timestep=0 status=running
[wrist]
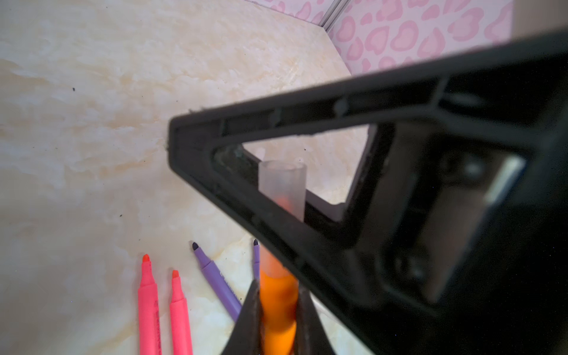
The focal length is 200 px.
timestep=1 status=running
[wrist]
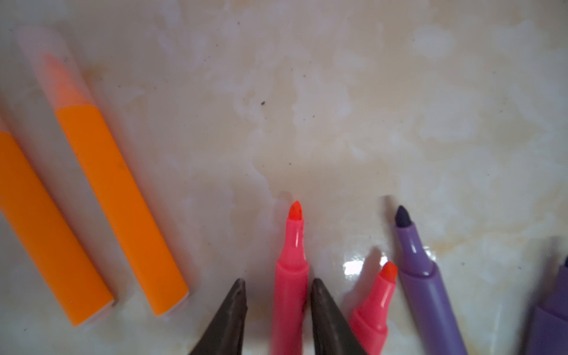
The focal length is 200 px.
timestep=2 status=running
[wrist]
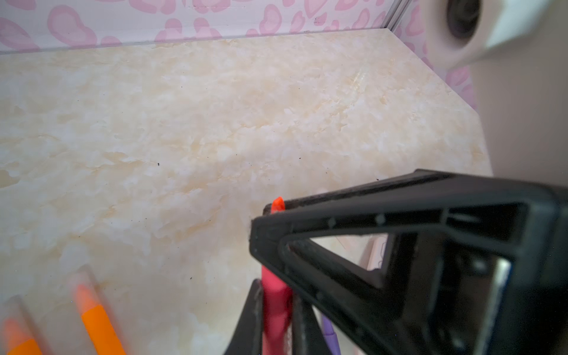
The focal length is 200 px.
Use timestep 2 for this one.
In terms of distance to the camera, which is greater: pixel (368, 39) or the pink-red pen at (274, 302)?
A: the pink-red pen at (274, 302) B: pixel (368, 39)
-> B
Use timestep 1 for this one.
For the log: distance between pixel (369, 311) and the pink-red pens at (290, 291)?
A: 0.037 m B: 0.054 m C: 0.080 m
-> A
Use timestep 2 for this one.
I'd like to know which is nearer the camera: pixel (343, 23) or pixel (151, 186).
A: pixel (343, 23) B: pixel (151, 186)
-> B
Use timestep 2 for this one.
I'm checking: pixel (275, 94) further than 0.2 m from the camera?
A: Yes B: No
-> A
